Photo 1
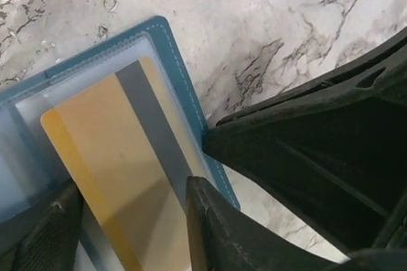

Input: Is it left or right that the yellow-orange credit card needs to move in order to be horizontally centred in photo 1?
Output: Right.
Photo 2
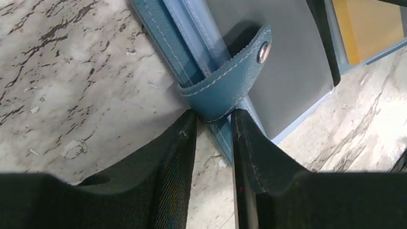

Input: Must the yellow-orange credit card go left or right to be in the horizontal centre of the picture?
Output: Left.
